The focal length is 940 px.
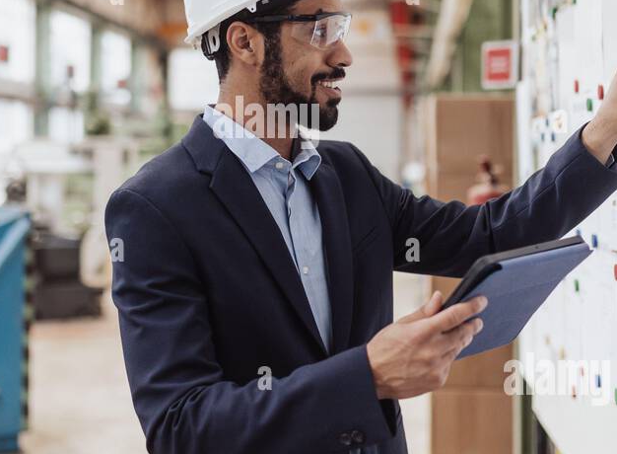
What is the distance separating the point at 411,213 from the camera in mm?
2124

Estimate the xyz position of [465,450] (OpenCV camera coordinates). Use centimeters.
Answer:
(69, 99, 427)

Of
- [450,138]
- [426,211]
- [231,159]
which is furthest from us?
[450,138]

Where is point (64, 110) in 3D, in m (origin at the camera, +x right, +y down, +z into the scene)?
(-5.62, -2.69, 21.23)

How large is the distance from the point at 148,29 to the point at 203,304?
25.6 meters

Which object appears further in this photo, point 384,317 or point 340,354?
point 384,317

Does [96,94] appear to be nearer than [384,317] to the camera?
No

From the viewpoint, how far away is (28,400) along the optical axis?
5923 mm

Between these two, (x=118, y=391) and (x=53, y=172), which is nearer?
(x=118, y=391)

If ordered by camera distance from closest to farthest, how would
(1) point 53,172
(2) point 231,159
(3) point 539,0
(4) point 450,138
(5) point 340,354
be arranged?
1. (5) point 340,354
2. (2) point 231,159
3. (3) point 539,0
4. (4) point 450,138
5. (1) point 53,172

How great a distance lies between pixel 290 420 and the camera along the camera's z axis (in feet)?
4.79

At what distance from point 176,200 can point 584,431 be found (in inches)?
47.7

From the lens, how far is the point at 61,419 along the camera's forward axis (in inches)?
253

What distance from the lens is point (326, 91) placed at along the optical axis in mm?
1821

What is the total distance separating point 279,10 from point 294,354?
2.13 feet

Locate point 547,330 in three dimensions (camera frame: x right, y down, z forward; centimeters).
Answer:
(68, 29, 274)

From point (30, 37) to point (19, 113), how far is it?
1633 mm

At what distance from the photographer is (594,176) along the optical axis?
69.6 inches

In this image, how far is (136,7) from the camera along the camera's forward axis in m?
25.2

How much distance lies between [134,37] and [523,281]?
2465 centimetres

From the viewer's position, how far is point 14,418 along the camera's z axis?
5.54 m

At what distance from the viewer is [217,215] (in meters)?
1.70

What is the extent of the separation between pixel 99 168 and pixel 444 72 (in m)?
4.72
